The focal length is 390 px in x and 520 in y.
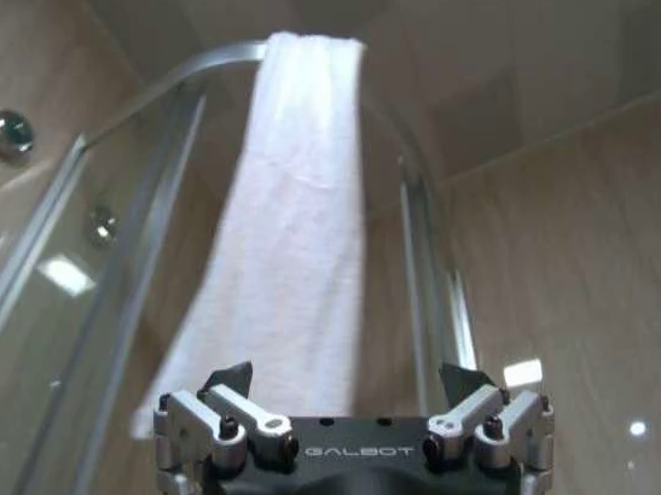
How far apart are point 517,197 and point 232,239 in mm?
1172

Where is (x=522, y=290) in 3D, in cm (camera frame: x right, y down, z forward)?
(60.0, 10.1, 122.8)

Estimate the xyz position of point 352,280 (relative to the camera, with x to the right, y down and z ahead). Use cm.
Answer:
(2.8, 3.2, 50.6)

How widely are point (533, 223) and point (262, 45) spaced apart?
97.4cm

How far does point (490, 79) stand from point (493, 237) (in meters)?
0.40

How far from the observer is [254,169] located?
62.4 centimetres

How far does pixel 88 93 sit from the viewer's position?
3.867 feet

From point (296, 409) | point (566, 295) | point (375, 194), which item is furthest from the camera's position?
point (375, 194)

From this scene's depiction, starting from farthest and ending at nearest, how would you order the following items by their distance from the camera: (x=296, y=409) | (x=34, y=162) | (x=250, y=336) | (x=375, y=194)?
(x=375, y=194), (x=34, y=162), (x=250, y=336), (x=296, y=409)

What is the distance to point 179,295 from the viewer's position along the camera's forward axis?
133.4cm

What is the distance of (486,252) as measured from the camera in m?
1.35

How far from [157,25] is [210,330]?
3.555 ft

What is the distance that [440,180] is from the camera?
1566 mm

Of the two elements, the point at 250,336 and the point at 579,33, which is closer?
the point at 250,336

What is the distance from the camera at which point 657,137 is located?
1251 mm

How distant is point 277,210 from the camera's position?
578 mm

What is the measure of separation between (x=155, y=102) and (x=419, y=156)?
69.9 cm

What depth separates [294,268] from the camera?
522mm

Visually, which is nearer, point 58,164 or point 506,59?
point 58,164

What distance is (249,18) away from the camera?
4.045ft

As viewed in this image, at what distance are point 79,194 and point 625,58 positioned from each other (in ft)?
5.44

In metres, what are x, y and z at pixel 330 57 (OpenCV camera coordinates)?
(0.000, -0.303, 0.832)

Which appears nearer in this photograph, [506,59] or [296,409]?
[296,409]
